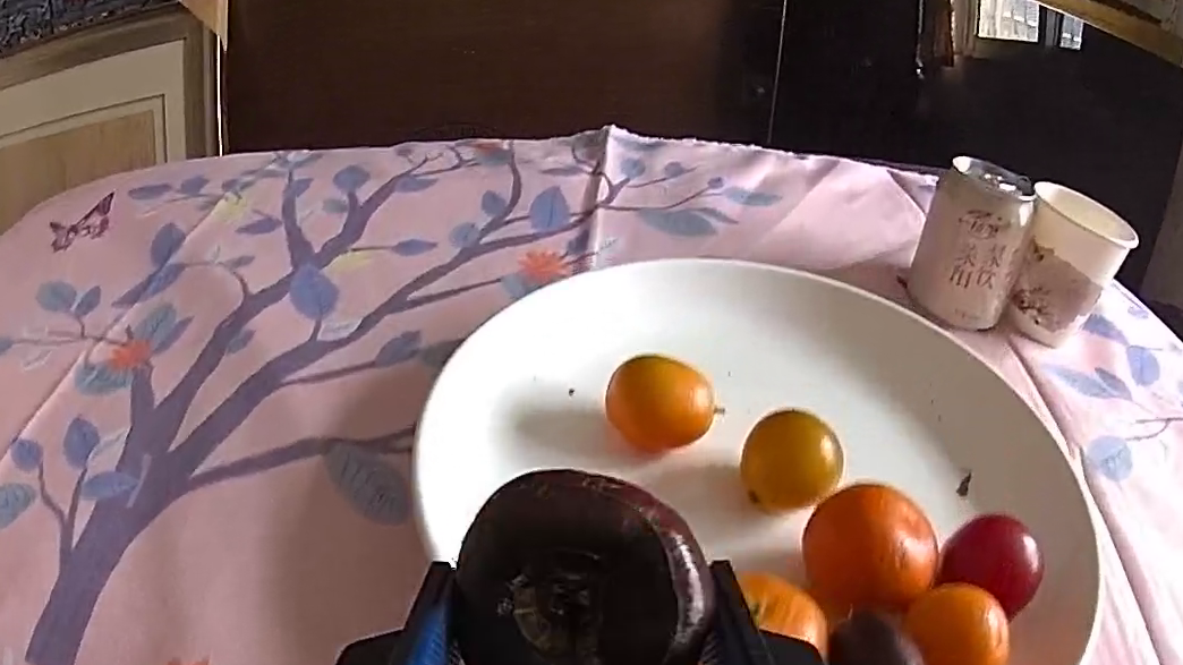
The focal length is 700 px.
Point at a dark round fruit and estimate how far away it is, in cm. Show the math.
Pixel: (584, 582)
Edge pixels: (456, 569), (701, 648)
Apparent span = sqrt((701 - 456)^2 + (648 - 569)^2) = 257 px
Actual span ≈ 4.1 cm
Distance = focal length * actual span / apparent span = 700 * 4.1 / 257 = 11.2 cm
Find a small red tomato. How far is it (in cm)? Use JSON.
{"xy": [993, 552], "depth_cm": 19.2}
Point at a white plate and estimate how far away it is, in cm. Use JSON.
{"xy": [917, 414], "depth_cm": 29.4}
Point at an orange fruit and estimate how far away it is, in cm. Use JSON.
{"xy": [955, 623], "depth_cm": 17.2}
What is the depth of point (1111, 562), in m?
0.235
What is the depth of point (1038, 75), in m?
0.929
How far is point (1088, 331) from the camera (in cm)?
36.9
